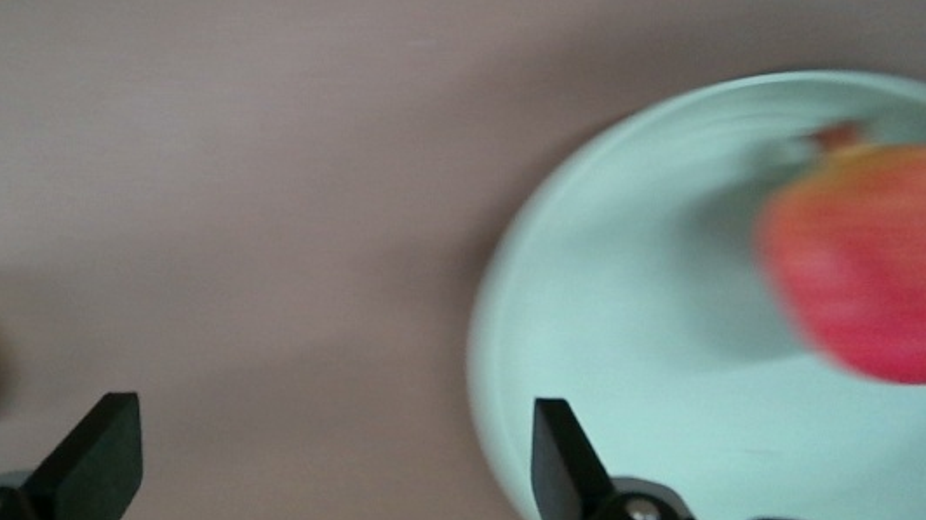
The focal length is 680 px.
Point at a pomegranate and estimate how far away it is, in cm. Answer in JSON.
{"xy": [858, 256], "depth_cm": 21.9}
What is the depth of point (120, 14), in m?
0.303
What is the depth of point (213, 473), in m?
0.333
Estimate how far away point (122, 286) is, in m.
0.324
